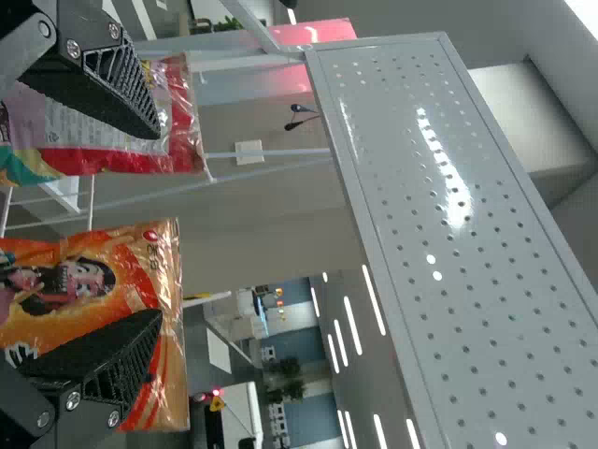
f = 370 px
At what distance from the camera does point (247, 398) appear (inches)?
Roughly 159.2 inches
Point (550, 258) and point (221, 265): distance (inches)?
Roughly 59.0 inches
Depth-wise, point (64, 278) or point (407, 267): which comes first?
Point (64, 278)
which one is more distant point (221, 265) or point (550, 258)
Point (221, 265)
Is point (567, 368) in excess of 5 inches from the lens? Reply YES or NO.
YES
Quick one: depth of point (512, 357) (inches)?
Roughly 11.6 inches
